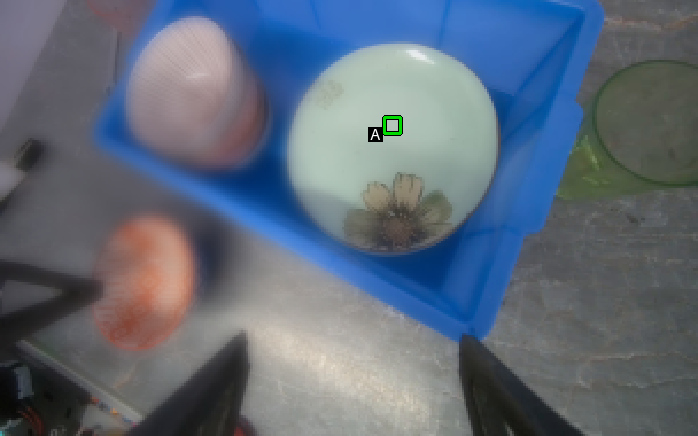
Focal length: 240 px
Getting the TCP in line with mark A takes 1.7 inches right and 1.9 inches up.
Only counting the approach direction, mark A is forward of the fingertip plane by 7.7 inches.
